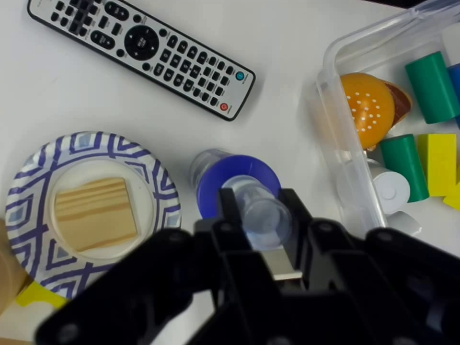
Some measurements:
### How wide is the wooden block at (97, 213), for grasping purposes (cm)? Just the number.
7.0

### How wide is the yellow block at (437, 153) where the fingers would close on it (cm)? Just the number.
3.4

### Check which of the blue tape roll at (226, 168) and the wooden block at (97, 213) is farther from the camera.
wooden block

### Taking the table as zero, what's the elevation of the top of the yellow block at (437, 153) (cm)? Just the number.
1.8

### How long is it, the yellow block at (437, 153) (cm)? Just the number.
6.2

